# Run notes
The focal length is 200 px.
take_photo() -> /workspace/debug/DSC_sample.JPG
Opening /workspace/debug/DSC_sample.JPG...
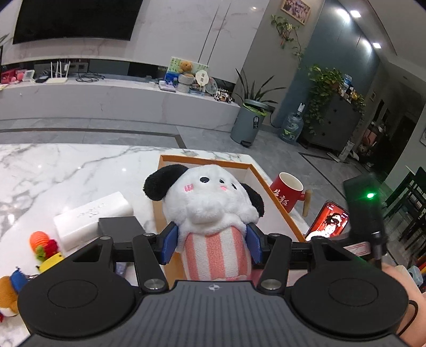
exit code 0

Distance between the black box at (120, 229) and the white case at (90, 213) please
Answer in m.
0.07 metres

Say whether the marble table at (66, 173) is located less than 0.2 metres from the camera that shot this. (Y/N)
N

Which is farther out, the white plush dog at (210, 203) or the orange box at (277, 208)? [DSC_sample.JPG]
the orange box

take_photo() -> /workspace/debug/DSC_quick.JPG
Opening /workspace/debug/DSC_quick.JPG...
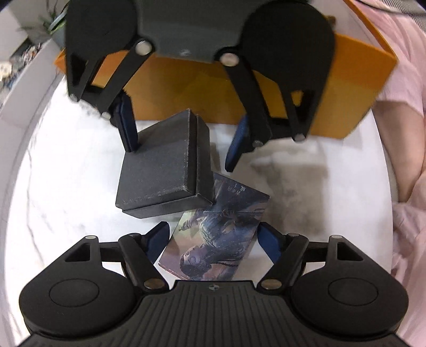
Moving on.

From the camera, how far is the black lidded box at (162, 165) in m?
0.12 metres

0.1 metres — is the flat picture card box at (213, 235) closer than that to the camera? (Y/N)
N

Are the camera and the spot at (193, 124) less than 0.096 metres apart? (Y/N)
N

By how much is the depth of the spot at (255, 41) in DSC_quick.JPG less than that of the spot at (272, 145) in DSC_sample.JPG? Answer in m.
2.10 metres

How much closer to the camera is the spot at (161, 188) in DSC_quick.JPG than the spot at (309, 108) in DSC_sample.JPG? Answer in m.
2.21 metres

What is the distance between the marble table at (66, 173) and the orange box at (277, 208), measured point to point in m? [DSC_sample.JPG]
0.47 metres

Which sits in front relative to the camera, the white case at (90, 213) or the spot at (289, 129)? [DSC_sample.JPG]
the white case at (90, 213)

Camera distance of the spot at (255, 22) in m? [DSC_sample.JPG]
1.50 metres

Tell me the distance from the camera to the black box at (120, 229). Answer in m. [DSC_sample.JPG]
0.28 metres

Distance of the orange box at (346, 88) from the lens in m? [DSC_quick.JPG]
0.10 metres

